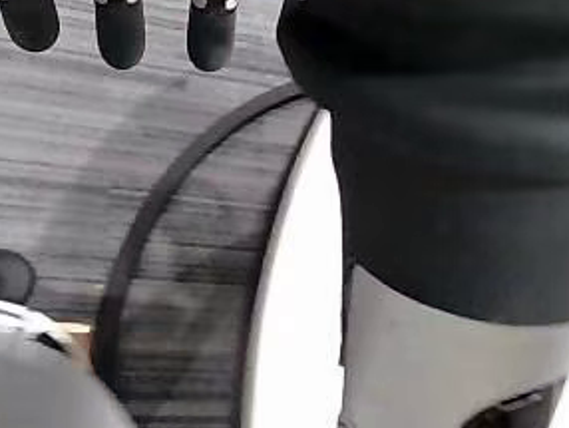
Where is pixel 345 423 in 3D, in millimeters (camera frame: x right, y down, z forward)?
(10, 35, 106)

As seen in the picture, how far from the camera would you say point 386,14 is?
60mm

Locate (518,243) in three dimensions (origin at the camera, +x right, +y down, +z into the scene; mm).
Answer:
(24, 3, 69)

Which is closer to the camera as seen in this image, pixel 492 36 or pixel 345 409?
pixel 492 36

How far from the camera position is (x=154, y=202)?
624 mm

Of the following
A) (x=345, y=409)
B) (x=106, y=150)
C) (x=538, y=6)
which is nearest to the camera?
(x=538, y=6)

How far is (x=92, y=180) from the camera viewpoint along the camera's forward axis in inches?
23.66

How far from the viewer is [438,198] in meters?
0.069

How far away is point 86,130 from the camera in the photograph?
606 mm

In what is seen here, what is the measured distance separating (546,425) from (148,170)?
1.864 feet

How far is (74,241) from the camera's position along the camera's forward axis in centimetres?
58.1

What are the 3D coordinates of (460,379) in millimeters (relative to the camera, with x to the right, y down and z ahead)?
(22, 21, 83)

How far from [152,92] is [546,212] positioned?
0.618 m

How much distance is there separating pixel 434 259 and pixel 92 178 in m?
0.571

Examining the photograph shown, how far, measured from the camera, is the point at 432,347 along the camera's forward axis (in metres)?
0.082

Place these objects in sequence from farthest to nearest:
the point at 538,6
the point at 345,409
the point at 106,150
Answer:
1. the point at 106,150
2. the point at 345,409
3. the point at 538,6

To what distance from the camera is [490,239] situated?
2.73 inches

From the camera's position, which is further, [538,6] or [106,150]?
[106,150]

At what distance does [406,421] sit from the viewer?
93mm

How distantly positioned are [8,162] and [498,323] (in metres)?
0.578

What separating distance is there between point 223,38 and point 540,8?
0.166m
